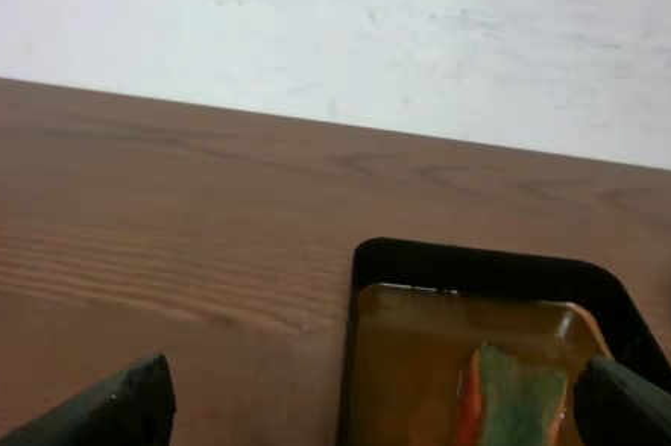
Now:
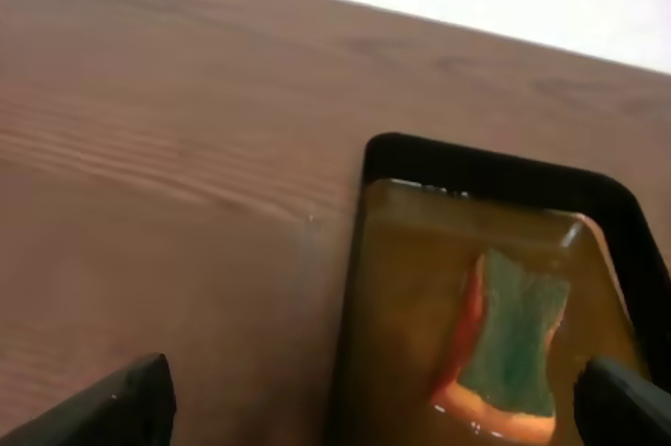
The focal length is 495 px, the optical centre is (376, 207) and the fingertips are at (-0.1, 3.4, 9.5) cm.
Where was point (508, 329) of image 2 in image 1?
[509, 425]
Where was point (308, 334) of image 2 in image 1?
out of view
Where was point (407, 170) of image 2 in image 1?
[396, 273]
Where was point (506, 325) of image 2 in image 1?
[506, 421]
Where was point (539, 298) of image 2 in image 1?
[538, 390]
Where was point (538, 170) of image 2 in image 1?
[523, 263]
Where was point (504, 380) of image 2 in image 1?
out of view
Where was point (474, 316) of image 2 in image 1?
[473, 415]
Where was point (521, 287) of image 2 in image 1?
[518, 381]
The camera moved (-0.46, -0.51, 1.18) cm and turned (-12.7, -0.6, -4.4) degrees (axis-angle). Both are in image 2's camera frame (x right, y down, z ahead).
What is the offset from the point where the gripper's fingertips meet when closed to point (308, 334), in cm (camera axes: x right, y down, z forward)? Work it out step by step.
In image 1: out of view, so can't triangulate
Depth by eye ≈ 26.0 cm
Right of the camera = (x − centre x) × depth ÷ focal length = (308 − 376) × 26.0 ÷ 495 = -3.6 cm
Down from the camera = (y − centre y) × depth ÷ focal length = (334 − 207) × 26.0 ÷ 495 = 6.7 cm
Offset = (right, down, depth) − fingertips = (-3.6, 6.7, 26.0) − (-0.1, 3.4, 9.5) = (-3.5, 3.3, 16.5) cm
Would closing now pinch that exact spot? no
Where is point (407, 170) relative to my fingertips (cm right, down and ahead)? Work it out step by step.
In image 1: (396, 273)
Lens distortion: small
With the camera's turn undone = (396, 273) rotated by (12.7, 0.6, 4.4) degrees = (400, 164)
Disparity in x = 400 − 407 = -7 px, too small to triangulate
Depth by eye ≈ 34.2 cm
Right of the camera = (x − centre x) × depth ÷ focal length = (407 − 376) × 34.2 ÷ 495 = 2.1 cm
Down from the camera = (y − centre y) × depth ÷ focal length = (170 − 207) × 34.2 ÷ 495 = -2.6 cm
Offset = (right, down, depth) − fingertips = (2.1, -2.6, 34.2) − (-0.1, 3.4, 9.5) = (2.2, -6.0, 24.7) cm
Would closing now pinch that exact spot? no
